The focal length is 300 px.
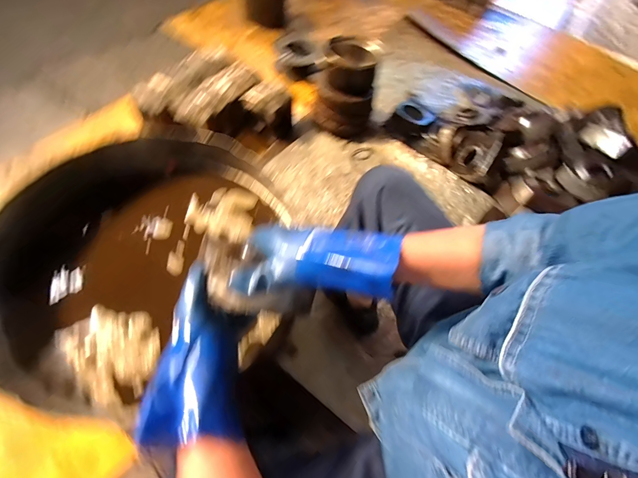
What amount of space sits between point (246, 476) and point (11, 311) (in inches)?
21.03

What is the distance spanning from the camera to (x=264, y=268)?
1.238ft

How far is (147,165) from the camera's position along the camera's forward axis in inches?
27.97

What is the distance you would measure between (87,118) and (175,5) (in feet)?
4.751

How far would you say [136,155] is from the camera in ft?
2.257

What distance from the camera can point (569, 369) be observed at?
0.197 meters

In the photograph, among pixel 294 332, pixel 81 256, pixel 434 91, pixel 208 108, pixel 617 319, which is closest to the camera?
pixel 617 319

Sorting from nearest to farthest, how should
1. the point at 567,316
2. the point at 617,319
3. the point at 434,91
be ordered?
the point at 617,319, the point at 567,316, the point at 434,91

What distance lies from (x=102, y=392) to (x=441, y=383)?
57.6cm

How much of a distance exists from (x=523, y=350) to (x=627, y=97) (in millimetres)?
2422

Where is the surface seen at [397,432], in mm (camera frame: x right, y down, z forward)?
(85, 210, 328)

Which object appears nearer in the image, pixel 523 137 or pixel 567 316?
pixel 567 316

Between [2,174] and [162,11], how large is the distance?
1.620m

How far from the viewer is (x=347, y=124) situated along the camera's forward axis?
4.213 feet

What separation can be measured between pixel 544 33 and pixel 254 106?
2113 millimetres

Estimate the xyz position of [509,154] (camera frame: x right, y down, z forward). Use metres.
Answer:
(0.726, -0.322, 1.156)

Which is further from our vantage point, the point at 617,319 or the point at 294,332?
the point at 294,332

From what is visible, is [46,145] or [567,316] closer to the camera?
[567,316]

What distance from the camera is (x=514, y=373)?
225 mm

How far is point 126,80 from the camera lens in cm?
219.7

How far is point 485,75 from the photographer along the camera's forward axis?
169.3 cm

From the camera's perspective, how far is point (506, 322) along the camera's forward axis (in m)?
0.241

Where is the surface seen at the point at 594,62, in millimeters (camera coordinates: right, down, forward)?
(1747, -1122, 1923)
